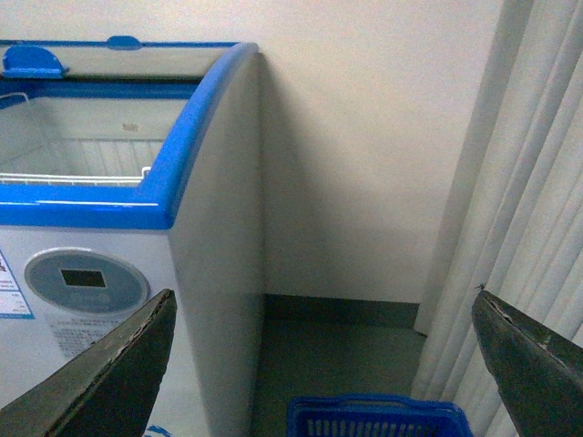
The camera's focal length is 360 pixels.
Depth estimate for pixel [279, 86], please. Report lengths in cm. Answer in a sentence.
Relative to the camera, pixel [279, 86] sits at a depth of 76.0 cm.
Tell me the distance between the camera and pixel [177, 385]. Report lengths in cm. Answer in a sentence.
Pixel [177, 385] sits 40.7 cm from the camera.
Find the distance between pixel [181, 163] and the camera. Report lengths in cm. Answer in a sentence.
From the viewpoint of this photo, pixel [181, 163] is 32.5 cm away.
Work out which of pixel [64, 279] and pixel [219, 84] is closer to the camera. Answer in a sentence.
Comparing how far pixel [64, 279] and pixel [219, 84] are from the camera, the nearer is pixel [64, 279].
